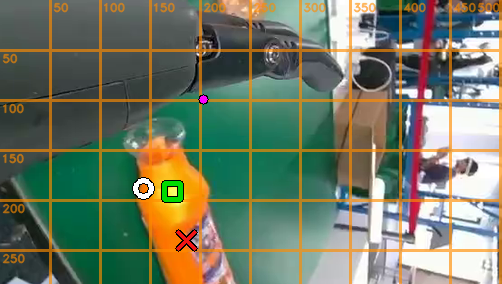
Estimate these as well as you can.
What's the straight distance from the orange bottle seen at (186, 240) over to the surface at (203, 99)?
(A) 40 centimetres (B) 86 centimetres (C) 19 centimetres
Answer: C
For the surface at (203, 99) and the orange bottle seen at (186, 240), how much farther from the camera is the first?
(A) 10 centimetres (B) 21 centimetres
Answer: A
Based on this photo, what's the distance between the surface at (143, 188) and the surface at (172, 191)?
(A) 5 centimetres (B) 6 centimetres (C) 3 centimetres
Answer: C
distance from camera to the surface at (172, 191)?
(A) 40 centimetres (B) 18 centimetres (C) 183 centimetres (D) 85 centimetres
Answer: A
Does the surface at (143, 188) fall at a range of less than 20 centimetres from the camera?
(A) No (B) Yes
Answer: A
